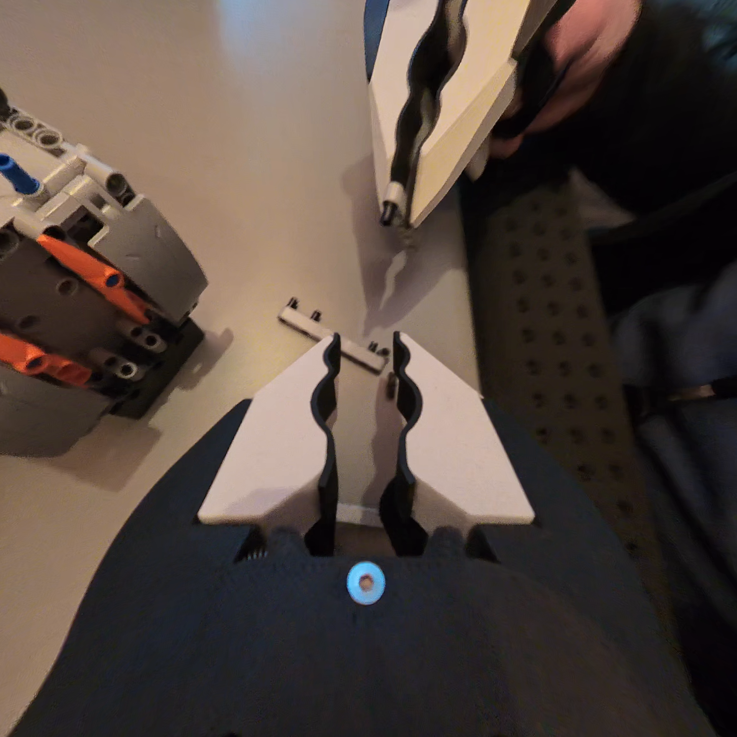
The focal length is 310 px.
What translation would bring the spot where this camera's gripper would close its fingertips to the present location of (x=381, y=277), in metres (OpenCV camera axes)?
(0.009, -0.047, 0.062)

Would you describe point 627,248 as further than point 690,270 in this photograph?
Yes

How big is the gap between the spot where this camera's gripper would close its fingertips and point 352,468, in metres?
0.078

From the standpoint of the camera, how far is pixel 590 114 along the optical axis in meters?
0.223

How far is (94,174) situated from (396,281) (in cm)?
16.0

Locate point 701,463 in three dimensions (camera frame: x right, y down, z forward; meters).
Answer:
(0.202, 0.058, 0.188)

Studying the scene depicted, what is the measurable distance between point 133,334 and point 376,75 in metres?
0.160

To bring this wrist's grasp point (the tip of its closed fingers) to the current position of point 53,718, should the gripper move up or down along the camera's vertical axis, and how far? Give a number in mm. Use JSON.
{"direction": "down", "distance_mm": 61}

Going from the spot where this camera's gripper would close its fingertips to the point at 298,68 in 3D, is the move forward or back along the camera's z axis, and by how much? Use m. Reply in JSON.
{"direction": "forward", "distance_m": 0.095}

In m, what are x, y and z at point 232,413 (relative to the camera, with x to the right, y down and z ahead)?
(-0.039, 0.013, 0.089)

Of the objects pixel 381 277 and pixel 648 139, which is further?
pixel 648 139

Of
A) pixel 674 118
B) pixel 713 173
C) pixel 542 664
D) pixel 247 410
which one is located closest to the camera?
pixel 542 664

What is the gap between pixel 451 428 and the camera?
0.273ft

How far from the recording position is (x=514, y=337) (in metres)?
0.201

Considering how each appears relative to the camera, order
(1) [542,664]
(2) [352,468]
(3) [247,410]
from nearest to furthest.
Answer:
(1) [542,664], (3) [247,410], (2) [352,468]

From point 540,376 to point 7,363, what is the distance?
9.42 inches

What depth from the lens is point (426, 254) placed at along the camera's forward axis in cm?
22.7

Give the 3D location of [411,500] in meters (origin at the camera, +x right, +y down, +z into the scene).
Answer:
(0.010, 0.030, 0.071)

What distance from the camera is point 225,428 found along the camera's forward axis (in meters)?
0.083

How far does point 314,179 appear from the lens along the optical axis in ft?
0.732

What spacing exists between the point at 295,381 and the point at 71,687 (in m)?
0.073

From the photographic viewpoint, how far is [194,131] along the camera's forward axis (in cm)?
21.2

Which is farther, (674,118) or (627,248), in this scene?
(627,248)

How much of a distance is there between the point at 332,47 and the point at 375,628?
0.376 m

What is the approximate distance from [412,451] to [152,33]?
346mm

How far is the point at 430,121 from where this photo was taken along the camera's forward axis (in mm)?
165

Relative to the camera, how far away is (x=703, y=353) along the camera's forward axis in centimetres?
19.7
